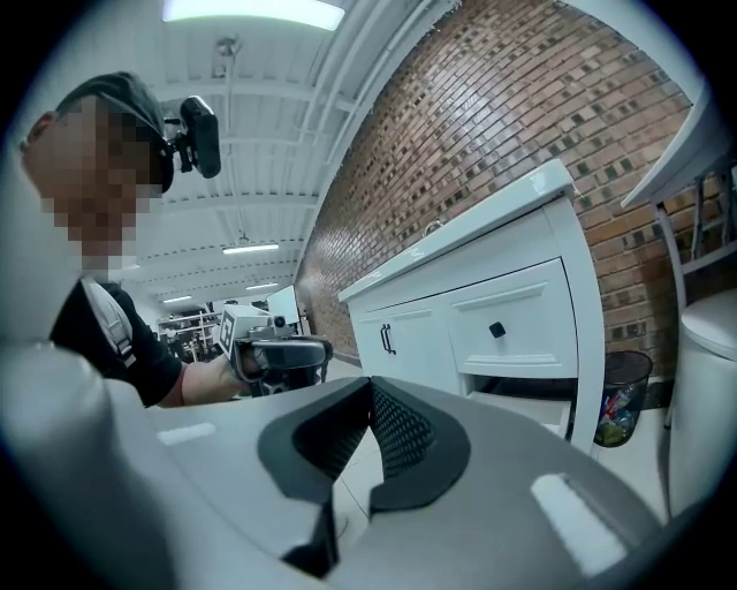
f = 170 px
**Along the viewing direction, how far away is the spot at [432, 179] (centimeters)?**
Somewhere near 91.1 cm.

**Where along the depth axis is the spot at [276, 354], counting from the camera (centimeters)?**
I'd estimate 18.3 cm.

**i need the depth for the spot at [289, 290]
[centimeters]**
399.5 cm.

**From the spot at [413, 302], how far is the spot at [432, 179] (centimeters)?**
It's about 84.6 cm.

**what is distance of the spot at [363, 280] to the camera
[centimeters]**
Around 72.3 cm.

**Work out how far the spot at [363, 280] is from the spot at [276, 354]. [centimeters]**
About 56.0 cm, straight-line.

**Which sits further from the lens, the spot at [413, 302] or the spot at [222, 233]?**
The spot at [222, 233] is more distant.

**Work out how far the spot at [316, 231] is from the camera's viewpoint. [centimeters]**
Its depth is about 332.8 cm.

